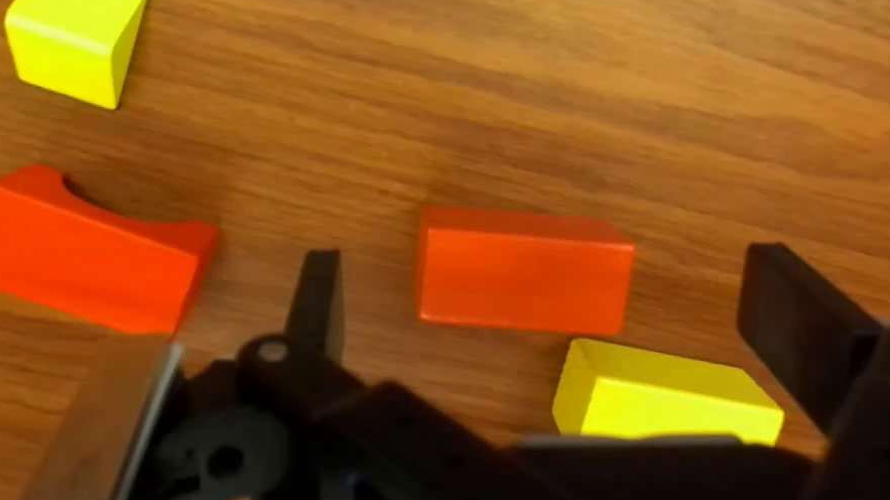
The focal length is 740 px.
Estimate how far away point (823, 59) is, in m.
0.232
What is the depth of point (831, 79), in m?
0.233
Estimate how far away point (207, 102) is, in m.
0.227
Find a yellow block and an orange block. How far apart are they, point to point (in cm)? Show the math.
Yellow block: pixel (672, 403), depth: about 22.1 cm
Orange block: pixel (524, 277), depth: about 21.3 cm
Gap in the image plane: about 6.0 cm
Depth gap = 22.1 - 21.3 = 0.8 cm
Total distance = sqrt(gap in the image plane^2 + depth gap^2) = sqrt(6.0^2 + 0.8^2) = 6.1 cm
